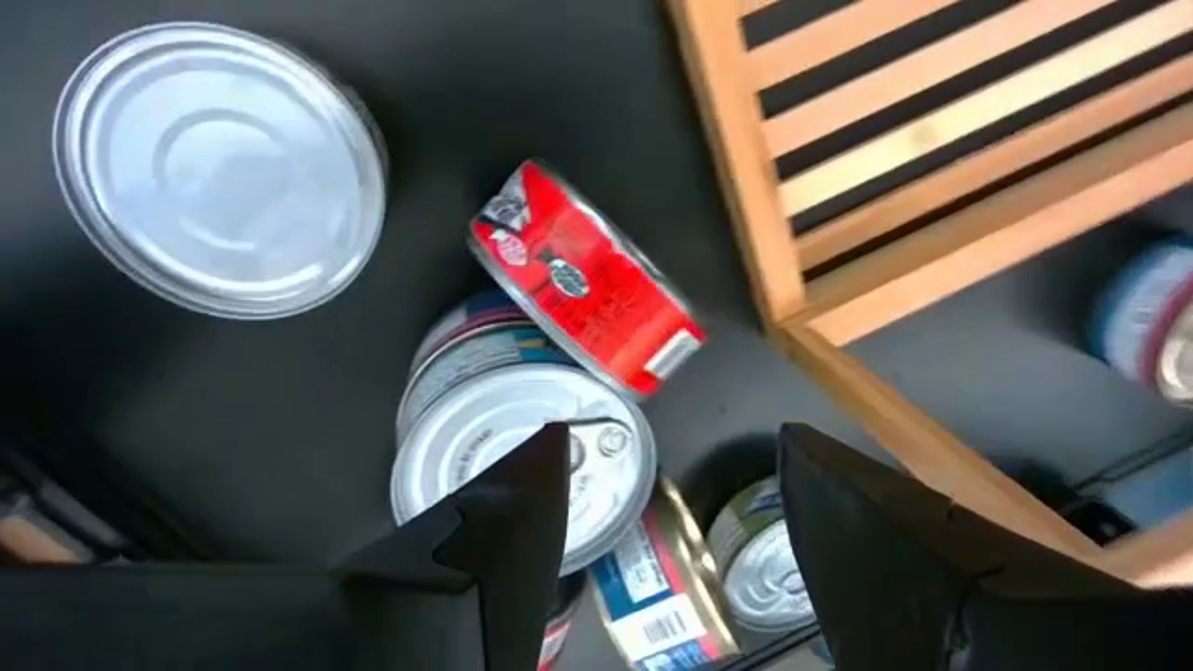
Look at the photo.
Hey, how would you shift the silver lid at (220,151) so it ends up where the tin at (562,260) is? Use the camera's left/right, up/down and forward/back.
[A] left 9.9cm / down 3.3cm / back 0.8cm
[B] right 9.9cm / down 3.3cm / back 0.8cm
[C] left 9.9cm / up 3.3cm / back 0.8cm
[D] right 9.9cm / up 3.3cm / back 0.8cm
B
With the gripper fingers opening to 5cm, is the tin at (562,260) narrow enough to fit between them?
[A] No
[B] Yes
B
